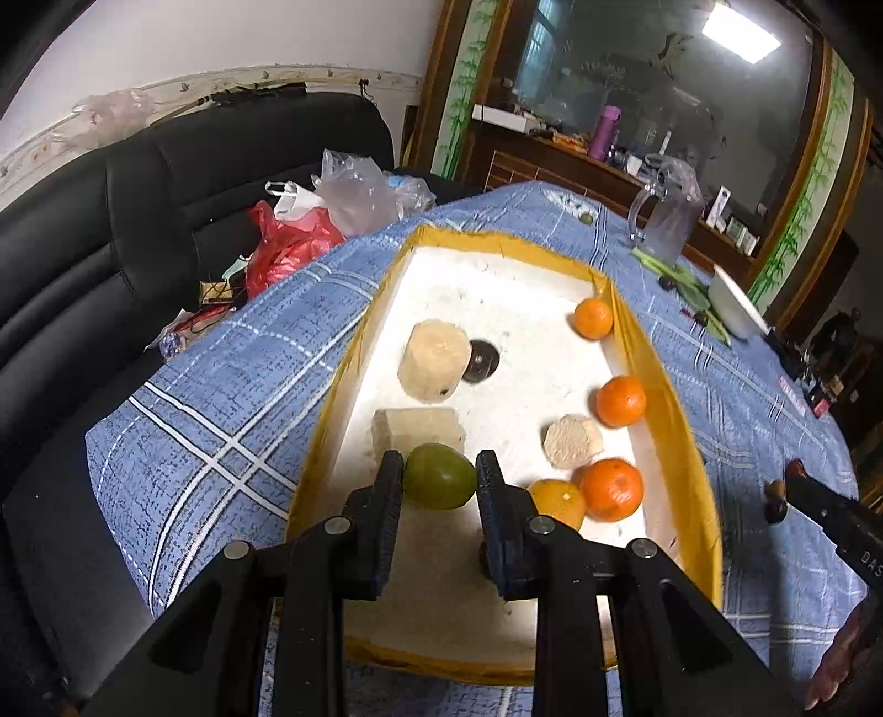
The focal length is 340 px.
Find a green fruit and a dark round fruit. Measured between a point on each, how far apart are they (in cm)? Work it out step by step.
Green fruit: at (439, 484), depth ≈ 11.1 cm
Dark round fruit: at (482, 362), depth ≈ 19.7 cm
Gap in the image plane ≈ 5.1 cm
Depth gap = 19.7 − 11.1 = 8.6 cm
Total distance = √(gap in the image plane² + depth gap²) = √(5.1² + 8.6²) = 10.0 cm
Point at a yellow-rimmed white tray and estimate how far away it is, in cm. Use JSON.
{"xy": [644, 360], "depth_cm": 21.5}
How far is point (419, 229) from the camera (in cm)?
26.6
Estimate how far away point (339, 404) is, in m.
0.140
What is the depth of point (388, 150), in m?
1.107
